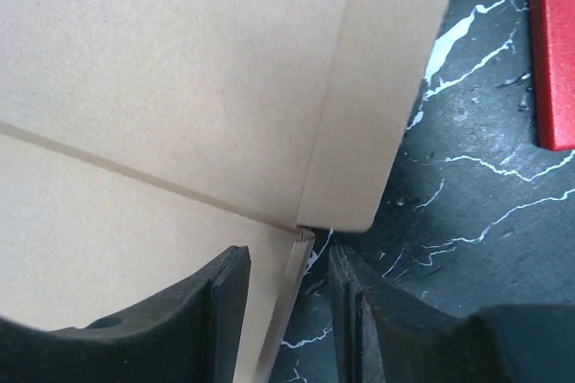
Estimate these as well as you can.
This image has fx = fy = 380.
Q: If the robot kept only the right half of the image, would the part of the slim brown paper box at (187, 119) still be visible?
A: No
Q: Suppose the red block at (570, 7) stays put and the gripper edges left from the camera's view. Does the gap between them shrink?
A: No
